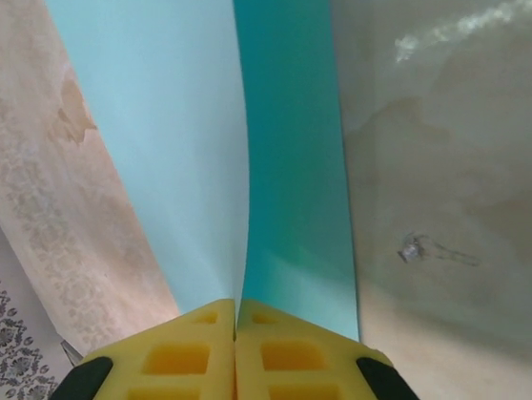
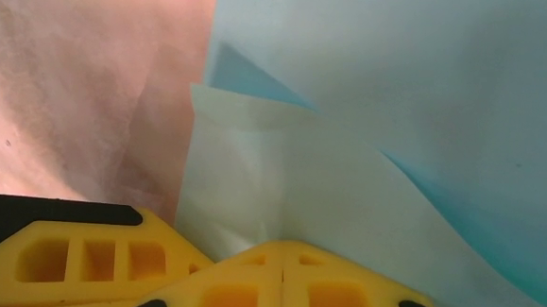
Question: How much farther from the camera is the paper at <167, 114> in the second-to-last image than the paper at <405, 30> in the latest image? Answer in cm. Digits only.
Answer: 6.1

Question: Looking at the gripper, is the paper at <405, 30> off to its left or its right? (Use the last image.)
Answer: right

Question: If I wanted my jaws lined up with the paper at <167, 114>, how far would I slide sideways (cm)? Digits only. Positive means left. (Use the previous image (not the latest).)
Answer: 2.2

